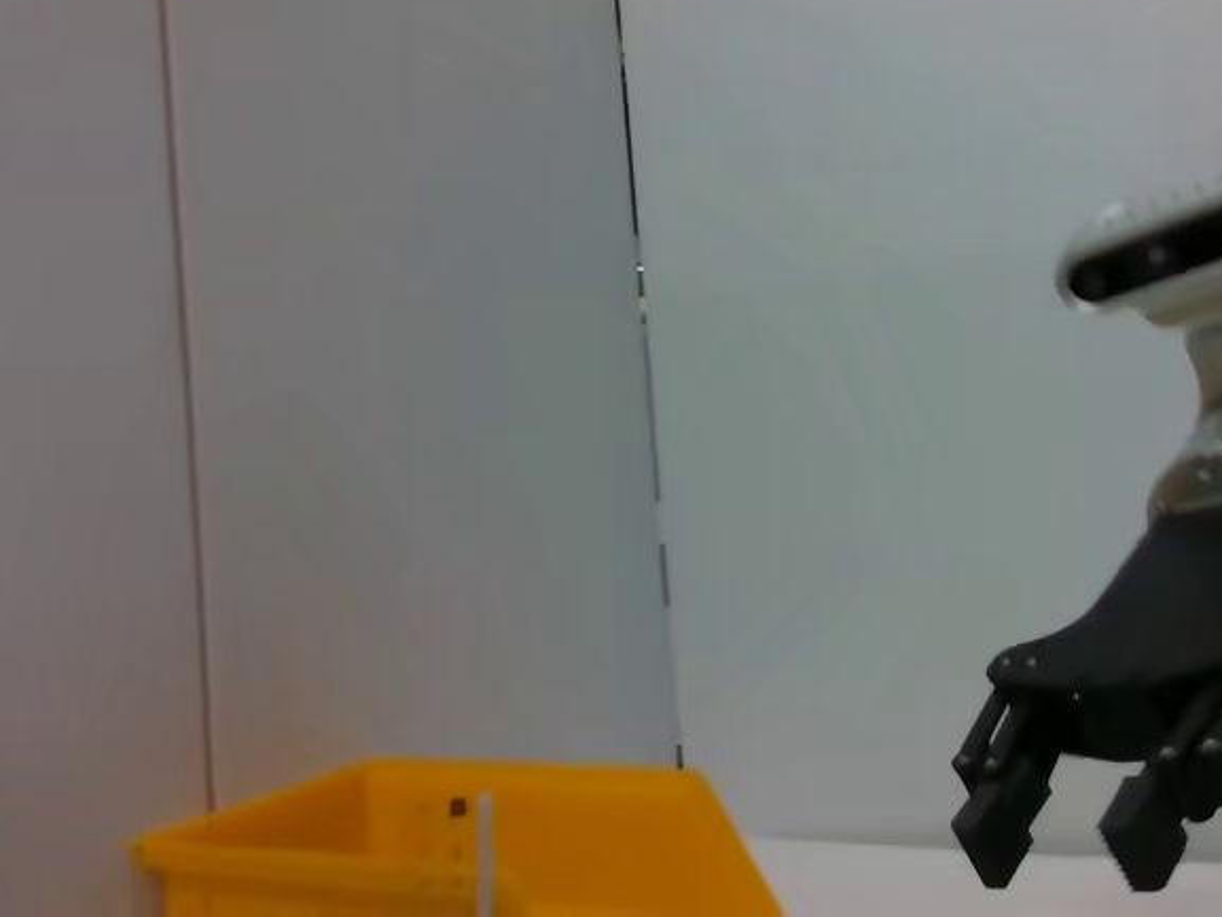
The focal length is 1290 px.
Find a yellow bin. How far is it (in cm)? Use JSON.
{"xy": [378, 837], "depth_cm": 60.8}
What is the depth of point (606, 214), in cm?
88.7
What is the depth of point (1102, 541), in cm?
78.5
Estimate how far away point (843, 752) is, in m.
0.85
